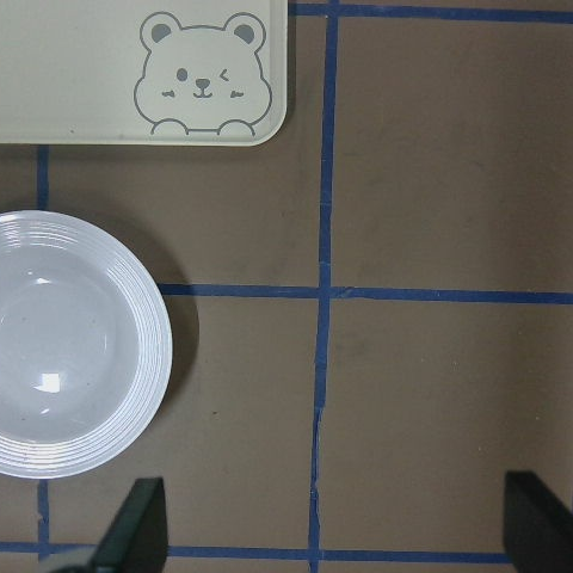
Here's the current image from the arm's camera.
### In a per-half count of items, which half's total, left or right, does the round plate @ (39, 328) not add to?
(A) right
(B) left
A

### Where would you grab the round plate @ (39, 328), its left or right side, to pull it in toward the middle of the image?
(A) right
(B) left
A

